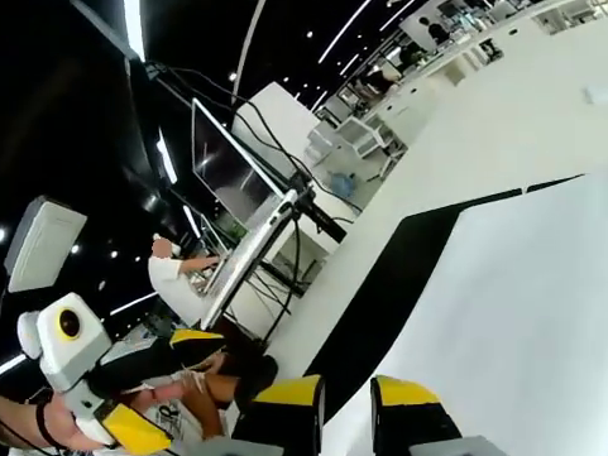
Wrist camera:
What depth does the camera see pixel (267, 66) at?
~3.99 m.

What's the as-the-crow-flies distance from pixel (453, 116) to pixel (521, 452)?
~0.63 m.

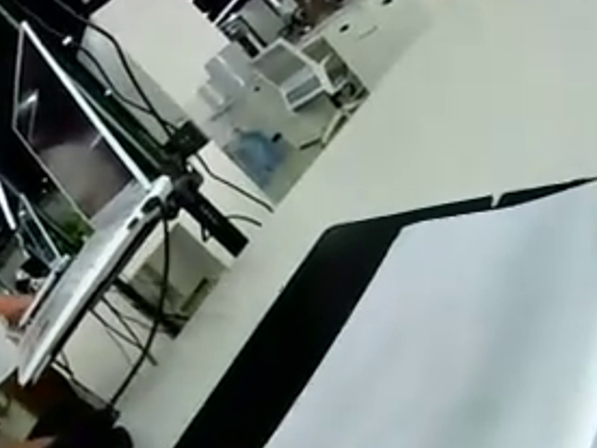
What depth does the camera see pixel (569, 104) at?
~0.29 m.

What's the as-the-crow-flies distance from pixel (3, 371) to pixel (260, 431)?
~2.09 m.

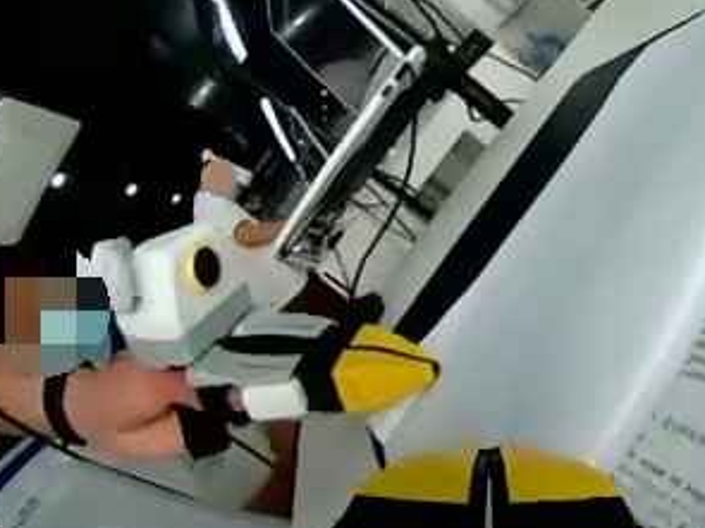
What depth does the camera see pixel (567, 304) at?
~0.16 m.

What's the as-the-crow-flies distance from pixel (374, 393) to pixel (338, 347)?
~0.03 m.

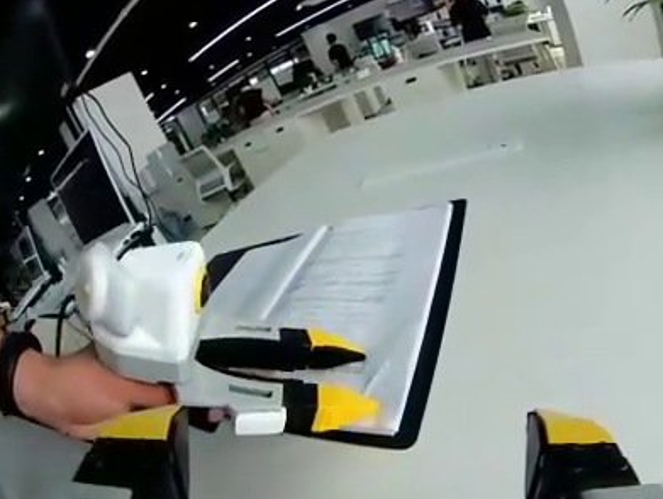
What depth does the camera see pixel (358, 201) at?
~0.58 m.

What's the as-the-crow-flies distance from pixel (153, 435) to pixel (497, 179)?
~0.46 m.

